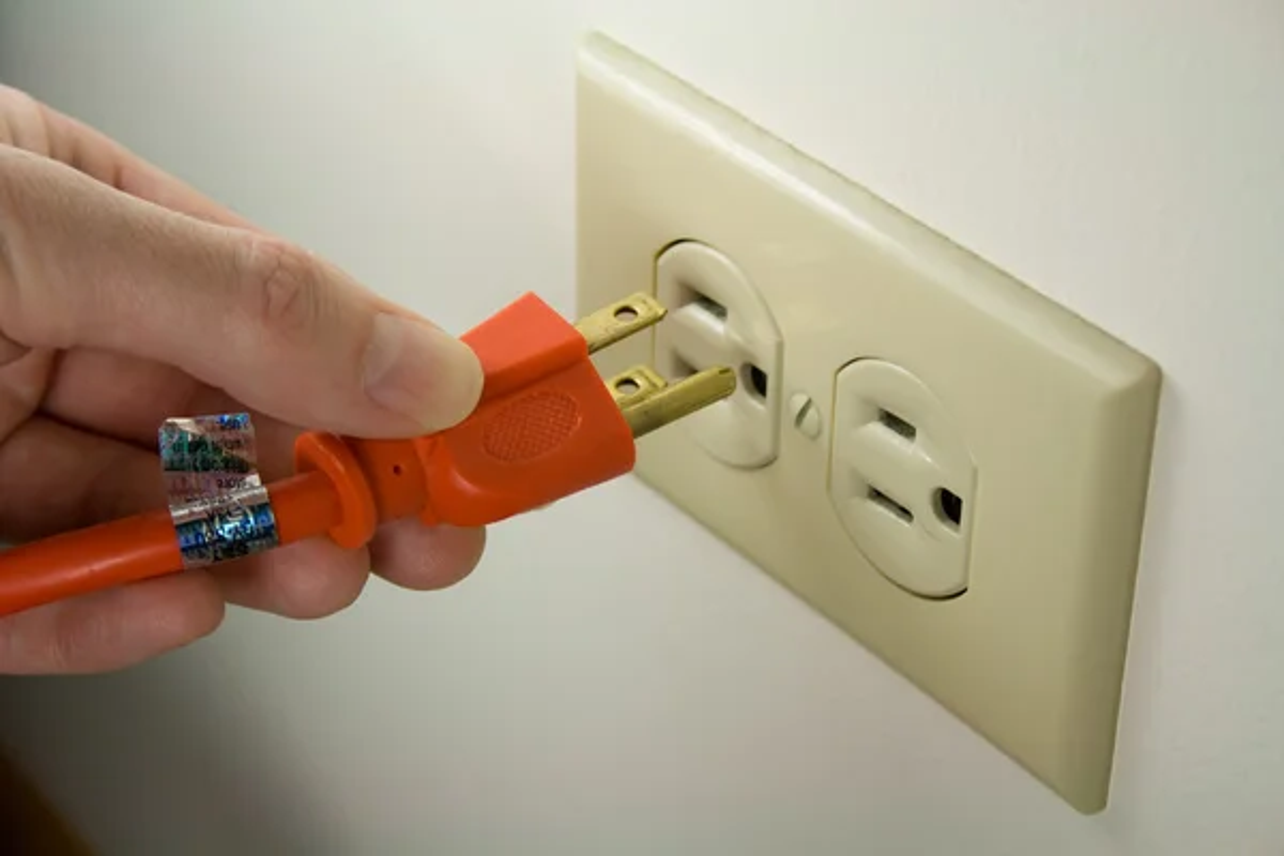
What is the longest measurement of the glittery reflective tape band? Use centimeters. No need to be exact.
2 centimeters
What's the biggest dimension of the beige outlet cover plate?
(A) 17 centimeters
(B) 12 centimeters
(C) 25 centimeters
B
